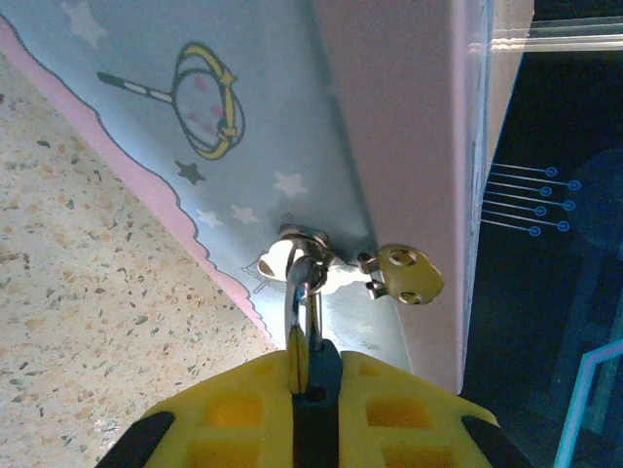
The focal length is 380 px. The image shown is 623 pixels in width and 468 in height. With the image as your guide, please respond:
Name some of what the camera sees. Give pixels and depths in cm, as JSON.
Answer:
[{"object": "brass clasp", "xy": [404, 274], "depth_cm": 7.9}]

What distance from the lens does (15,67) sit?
3.43 inches

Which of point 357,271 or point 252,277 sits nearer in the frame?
point 357,271

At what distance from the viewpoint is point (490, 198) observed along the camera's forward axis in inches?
27.81

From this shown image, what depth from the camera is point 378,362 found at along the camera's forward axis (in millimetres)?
83

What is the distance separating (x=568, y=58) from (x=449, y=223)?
2.751ft

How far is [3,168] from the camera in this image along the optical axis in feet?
0.294

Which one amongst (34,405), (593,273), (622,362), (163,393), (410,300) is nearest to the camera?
(410,300)

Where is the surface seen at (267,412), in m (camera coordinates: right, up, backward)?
(-0.007, -0.030, -0.063)

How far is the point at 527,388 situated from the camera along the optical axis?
24.02 inches

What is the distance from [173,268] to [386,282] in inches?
3.45

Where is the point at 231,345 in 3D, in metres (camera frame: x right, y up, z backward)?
(-0.038, -0.052, -0.177)

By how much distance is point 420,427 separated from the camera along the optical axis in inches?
2.67

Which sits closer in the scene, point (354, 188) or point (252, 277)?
point (354, 188)

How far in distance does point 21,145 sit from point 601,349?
737 millimetres

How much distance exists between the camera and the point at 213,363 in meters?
0.169

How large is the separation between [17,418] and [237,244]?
79 millimetres

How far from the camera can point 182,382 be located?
0.156 m
